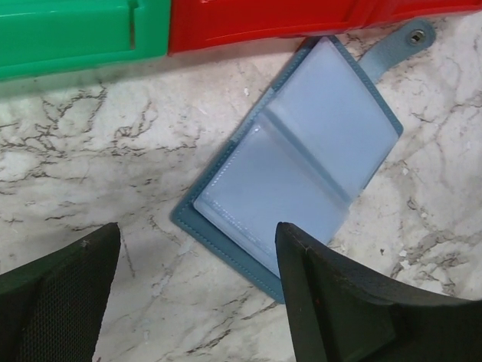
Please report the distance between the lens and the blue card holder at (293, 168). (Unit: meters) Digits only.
0.21

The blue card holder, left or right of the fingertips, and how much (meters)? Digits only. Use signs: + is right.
0.06

